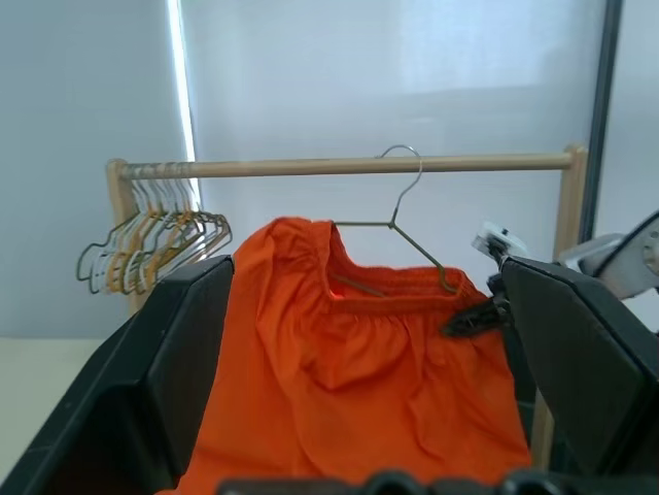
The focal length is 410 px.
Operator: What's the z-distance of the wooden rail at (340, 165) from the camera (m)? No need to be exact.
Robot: 0.64 m.
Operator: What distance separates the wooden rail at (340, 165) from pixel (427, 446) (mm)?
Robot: 414 mm.
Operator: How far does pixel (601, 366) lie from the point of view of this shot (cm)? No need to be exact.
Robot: 7 cm.
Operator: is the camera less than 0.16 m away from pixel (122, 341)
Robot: Yes.
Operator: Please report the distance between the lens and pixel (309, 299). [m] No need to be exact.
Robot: 0.44 m.
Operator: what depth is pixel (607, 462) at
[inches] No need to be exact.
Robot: 3 in.
